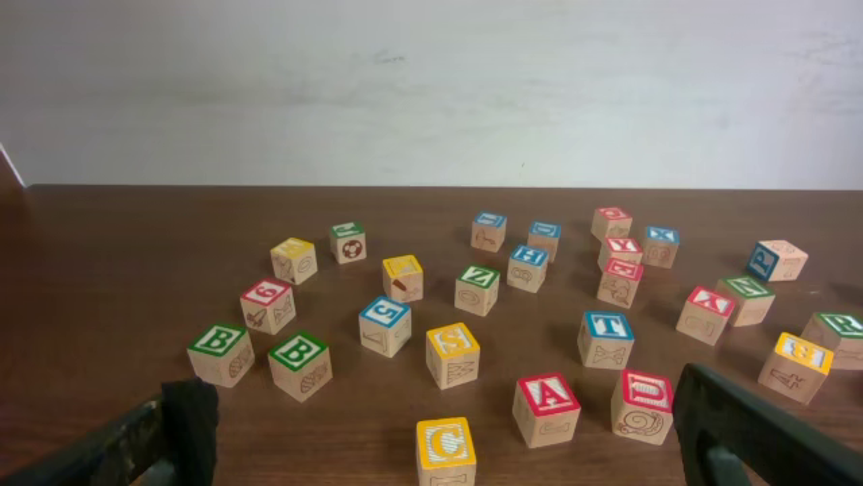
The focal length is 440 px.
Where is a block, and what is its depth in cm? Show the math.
Location: (796, 370)
Edges: (784, 395), (808, 342)
Size in the image = sqrt((808 - 784)^2 + (395 - 342)^2) = 58 px
True size ≈ 4.1 cm
Distance from the camera = focal length * true size / size in the image = 440 * 4.1 / 58 = 31.1 cm
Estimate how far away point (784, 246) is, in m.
0.429
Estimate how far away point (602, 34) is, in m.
0.525
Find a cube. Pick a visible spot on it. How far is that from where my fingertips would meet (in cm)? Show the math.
Where the fingertips would meet: at (428, 398), depth ≈ 9.5 cm
Cube: at (642, 398), depth ≈ 26.8 cm
Forward = object depth - fingertip depth = 26.8 - 9.5 = 17.3 cm
Right of the fingertips ≈ 13.0 cm
Down from the fingertips ≈ 6.2 cm
Straight-line distance = sqrt(forward^2 + right^2 + down^2) = sqrt(17.3^2 + 13.0^2 + 6.2^2) = 22.5 cm
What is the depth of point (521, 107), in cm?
56.8
